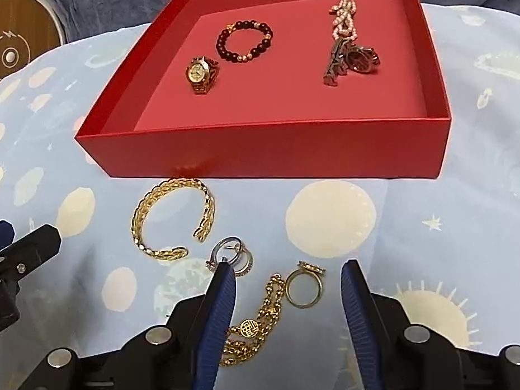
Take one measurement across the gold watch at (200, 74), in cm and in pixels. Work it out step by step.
Real span ~ 3.1 cm
Edge pixels: (194, 92), (207, 57)
Apparent span = sqrt((207 - 194)**2 + (92 - 57)**2) = 37 px
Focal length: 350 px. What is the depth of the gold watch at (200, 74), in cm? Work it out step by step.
Depth = focal length * real span / apparent span = 350 * 3.1 / 37 = 29.3 cm
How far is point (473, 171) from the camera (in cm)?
18.7
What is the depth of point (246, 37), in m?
0.320
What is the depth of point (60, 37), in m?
0.979
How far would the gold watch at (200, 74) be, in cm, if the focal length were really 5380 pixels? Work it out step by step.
Depth = focal length * real span / apparent span = 5380 * 3.1 / 37 = 450.8 cm
